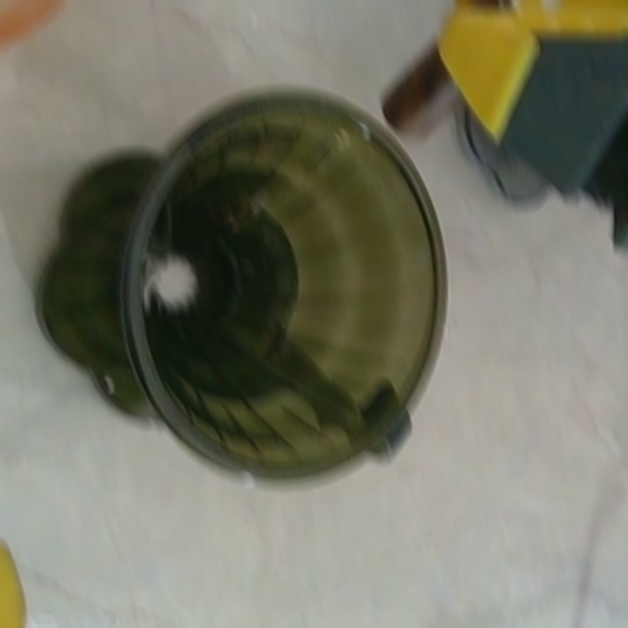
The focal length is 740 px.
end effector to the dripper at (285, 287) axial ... 16.3 cm
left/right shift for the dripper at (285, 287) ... 3.4 cm left
